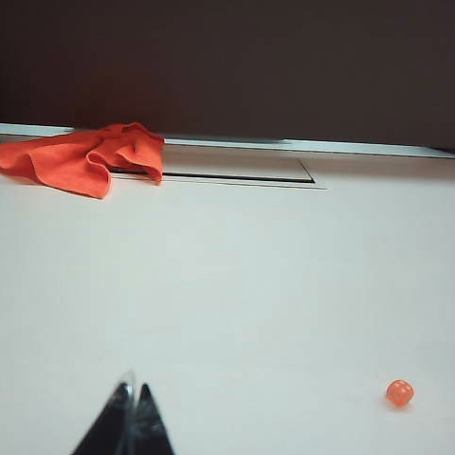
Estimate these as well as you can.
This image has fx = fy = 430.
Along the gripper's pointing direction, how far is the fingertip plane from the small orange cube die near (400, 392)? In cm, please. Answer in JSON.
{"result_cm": 12.6}
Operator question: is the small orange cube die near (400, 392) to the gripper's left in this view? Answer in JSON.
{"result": false}
